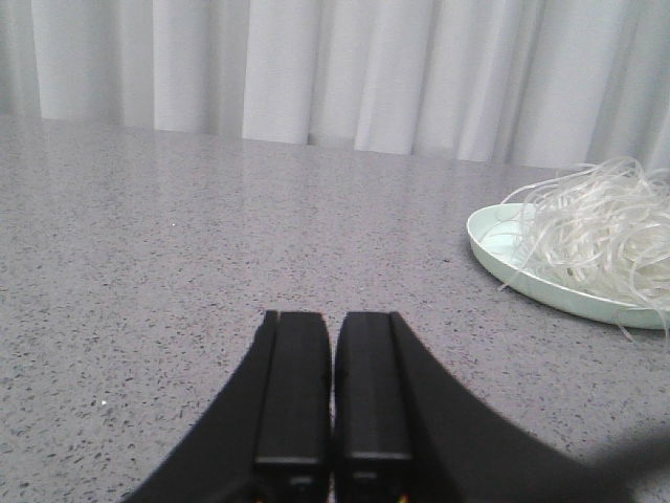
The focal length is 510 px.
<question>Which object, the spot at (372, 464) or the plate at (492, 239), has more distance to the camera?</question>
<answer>plate at (492, 239)</answer>
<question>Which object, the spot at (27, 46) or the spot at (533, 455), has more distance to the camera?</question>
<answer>spot at (27, 46)</answer>
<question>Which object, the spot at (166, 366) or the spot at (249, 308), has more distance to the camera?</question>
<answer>spot at (249, 308)</answer>
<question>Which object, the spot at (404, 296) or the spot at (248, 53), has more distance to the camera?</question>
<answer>spot at (248, 53)</answer>
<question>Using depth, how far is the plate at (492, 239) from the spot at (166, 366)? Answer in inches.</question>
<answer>11.2</answer>
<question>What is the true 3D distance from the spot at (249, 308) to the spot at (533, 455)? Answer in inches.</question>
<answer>9.9</answer>
